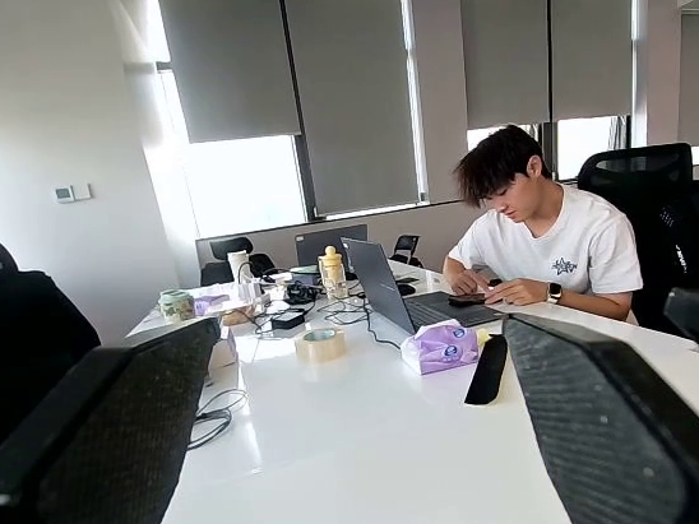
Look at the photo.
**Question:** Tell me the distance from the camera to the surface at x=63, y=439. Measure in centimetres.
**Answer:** 5.2 cm.

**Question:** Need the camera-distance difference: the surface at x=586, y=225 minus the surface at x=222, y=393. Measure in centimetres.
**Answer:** 27.1 cm.

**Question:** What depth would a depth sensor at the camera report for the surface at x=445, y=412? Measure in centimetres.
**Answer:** 51.2 cm.

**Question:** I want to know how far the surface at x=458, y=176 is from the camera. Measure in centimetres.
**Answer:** 96.8 cm.

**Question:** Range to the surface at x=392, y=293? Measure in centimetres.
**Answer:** 85.0 cm.

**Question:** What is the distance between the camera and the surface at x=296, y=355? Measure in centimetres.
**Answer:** 78.5 cm.

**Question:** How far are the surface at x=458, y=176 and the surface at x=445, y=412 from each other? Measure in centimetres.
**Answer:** 62.8 cm.

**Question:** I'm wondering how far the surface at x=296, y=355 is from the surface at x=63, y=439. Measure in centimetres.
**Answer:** 75.6 cm.

